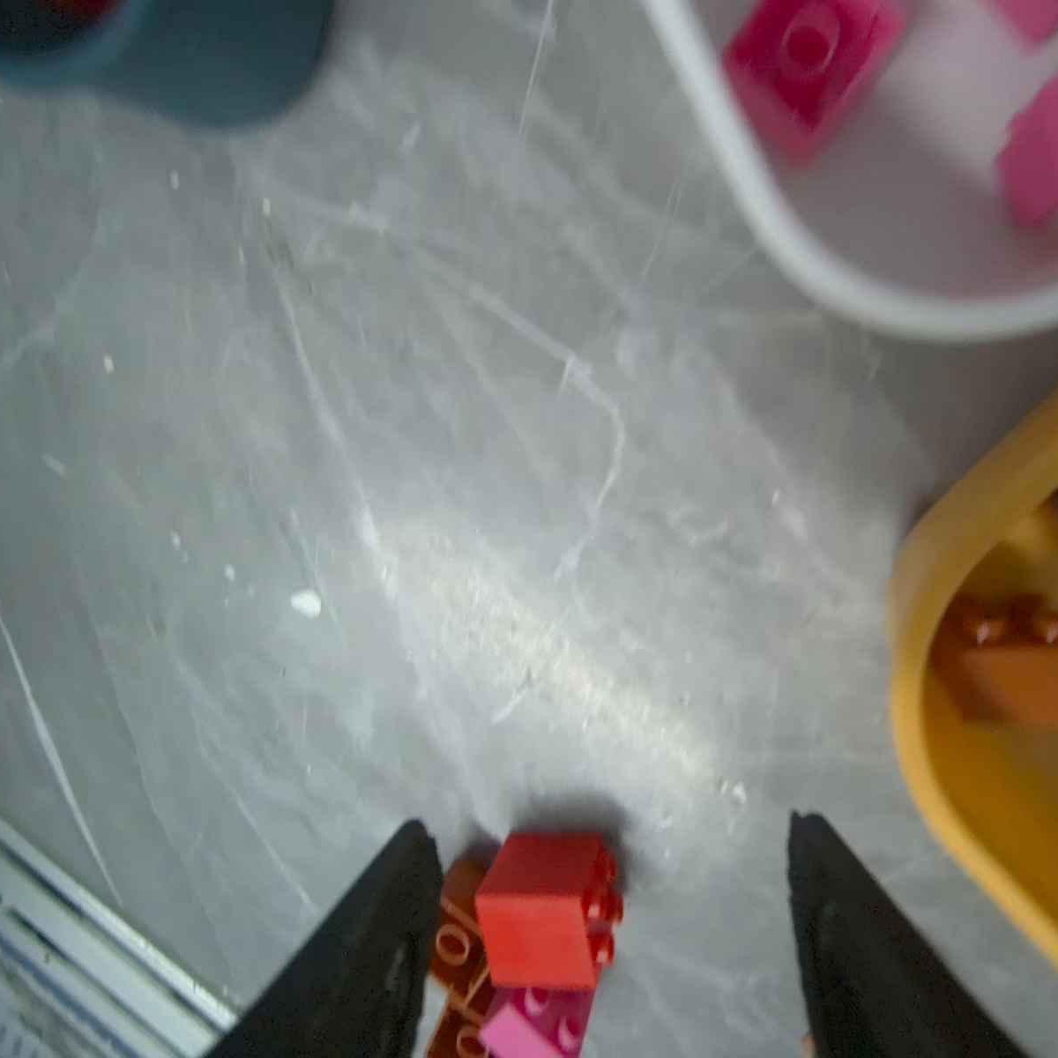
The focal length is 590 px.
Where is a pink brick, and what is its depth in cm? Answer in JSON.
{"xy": [535, 1019], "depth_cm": 20.8}
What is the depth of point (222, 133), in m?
0.212
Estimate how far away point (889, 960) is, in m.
0.066
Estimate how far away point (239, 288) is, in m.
0.222
